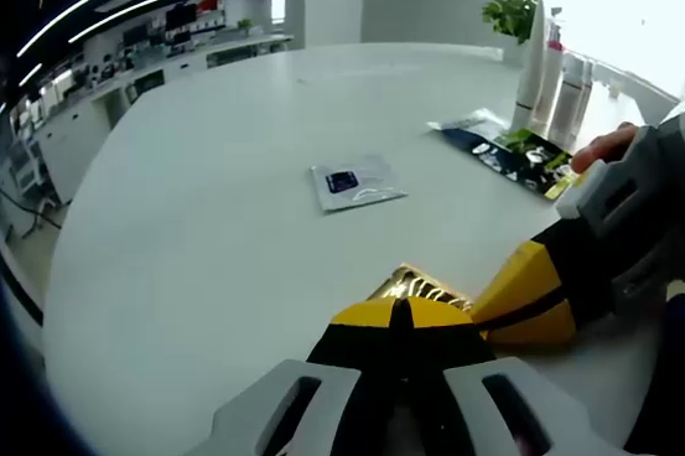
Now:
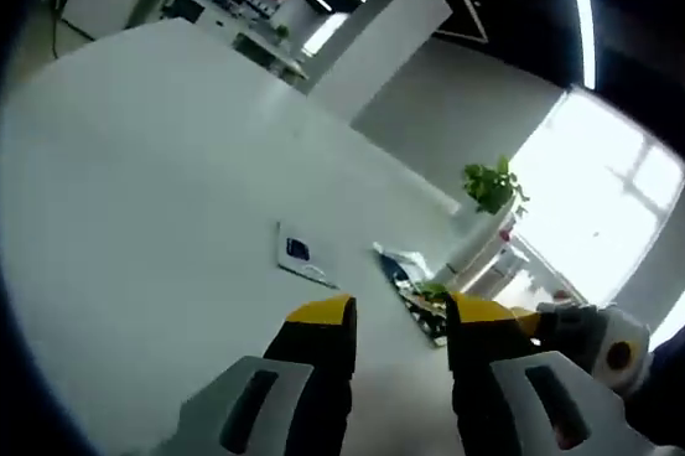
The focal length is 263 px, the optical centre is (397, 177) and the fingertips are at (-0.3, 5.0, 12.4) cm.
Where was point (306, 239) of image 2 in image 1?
[347, 166]
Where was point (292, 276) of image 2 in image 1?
[346, 212]
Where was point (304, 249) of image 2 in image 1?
[348, 177]
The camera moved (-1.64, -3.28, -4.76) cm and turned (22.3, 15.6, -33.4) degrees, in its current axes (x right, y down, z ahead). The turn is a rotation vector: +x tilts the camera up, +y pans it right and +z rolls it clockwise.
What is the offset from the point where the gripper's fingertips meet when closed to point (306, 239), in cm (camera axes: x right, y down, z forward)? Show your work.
Match in image 1: (347, 166)
Lens distortion: too large to triangulate
Depth by eye ≈ 25.0 cm
Right of the camera ≈ -9.2 cm
Down from the camera ≈ 6.3 cm
From the fingertips = (right, down, depth) - fingertips = (-9.2, 6.3, 25.0) - (-0.3, 5.0, 12.4) = (-8.9, 1.3, 12.6) cm
Between the fingers? no
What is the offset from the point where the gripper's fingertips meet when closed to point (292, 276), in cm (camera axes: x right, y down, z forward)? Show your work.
Match in image 1: (346, 212)
Lens distortion: too large to triangulate
Depth by eye ≈ 19.1 cm
Right of the camera ≈ -8.5 cm
Down from the camera ≈ 8.1 cm
From the fingertips = (right, down, depth) - fingertips = (-8.5, 8.1, 19.1) - (-0.3, 5.0, 12.4) = (-8.2, 3.1, 6.7) cm
Between the fingers? no
